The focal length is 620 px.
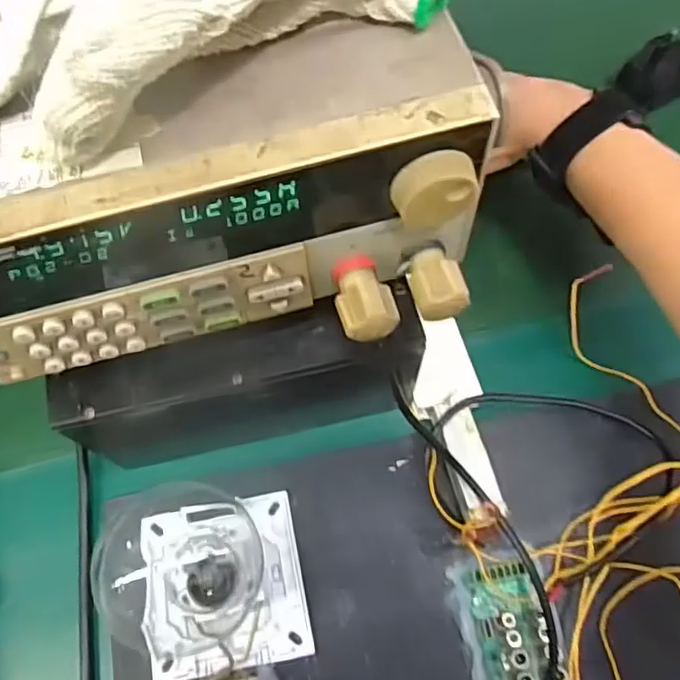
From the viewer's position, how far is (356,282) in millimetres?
250

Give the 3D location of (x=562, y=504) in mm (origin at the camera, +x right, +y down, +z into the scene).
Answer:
(130, 97, 372)

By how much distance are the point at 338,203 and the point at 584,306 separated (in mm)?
222

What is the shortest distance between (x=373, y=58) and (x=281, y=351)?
0.437 feet

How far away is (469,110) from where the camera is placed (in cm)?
20.8

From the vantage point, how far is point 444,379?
0.37 metres

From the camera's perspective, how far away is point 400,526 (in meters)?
0.36

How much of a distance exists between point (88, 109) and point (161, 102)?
0.04 m

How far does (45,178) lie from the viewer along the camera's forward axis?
0.661ft

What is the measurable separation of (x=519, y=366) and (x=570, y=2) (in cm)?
47.9

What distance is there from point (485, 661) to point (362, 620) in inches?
2.61

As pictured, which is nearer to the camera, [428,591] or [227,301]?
[227,301]

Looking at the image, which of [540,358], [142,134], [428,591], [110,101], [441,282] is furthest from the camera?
[540,358]

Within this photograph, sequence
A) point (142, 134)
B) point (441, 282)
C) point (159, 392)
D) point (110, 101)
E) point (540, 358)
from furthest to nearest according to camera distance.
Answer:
1. point (540, 358)
2. point (159, 392)
3. point (441, 282)
4. point (142, 134)
5. point (110, 101)

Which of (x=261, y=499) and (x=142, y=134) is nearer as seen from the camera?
(x=142, y=134)

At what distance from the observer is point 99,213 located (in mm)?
197

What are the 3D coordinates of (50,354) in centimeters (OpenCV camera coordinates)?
(-12.0, 0.6, 24.9)

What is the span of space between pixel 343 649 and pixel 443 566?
70 mm

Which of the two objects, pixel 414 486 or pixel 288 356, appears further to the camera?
pixel 414 486

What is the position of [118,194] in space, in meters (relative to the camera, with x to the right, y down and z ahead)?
(-0.072, -0.047, 0.199)

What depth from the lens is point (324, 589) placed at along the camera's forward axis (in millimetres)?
343

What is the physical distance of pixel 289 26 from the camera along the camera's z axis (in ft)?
0.71

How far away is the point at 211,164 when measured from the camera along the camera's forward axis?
0.20m
